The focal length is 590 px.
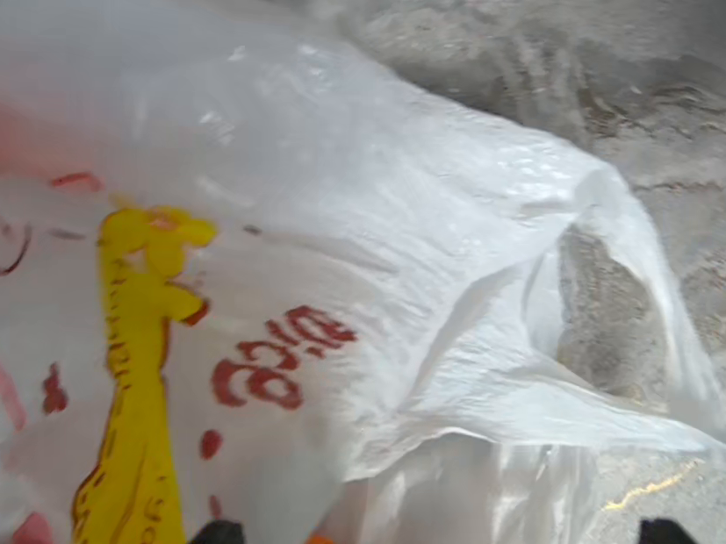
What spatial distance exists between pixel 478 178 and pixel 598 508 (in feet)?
0.568

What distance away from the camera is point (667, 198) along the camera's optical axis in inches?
11.68

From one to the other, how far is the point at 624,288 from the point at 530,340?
0.226ft

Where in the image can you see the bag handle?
(492, 366)

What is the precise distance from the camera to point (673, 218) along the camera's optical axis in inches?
11.67

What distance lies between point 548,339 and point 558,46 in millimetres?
146

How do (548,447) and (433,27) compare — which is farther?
(433,27)

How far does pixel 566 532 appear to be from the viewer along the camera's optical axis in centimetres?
26.4

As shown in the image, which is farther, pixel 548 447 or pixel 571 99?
pixel 571 99

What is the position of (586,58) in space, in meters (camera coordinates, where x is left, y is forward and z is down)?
(-0.123, 0.298, -0.109)

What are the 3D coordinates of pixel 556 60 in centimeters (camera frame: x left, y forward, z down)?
(-10.5, 29.9, -10.7)

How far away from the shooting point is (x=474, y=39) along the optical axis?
0.982 feet

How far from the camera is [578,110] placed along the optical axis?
298 millimetres

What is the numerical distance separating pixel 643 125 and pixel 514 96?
7.3 centimetres

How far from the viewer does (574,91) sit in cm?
29.8

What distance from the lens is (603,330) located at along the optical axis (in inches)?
11.65

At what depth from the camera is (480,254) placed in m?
0.244
